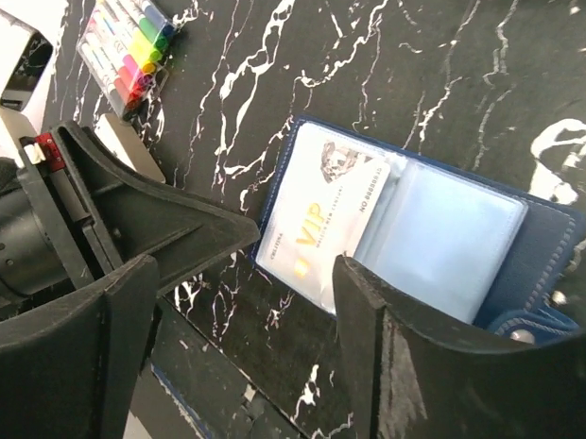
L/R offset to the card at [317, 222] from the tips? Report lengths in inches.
1.5 inches right

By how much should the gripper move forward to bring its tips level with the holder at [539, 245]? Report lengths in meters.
0.019 meters

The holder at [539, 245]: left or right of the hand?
right

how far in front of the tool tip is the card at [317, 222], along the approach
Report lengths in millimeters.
66 millimeters

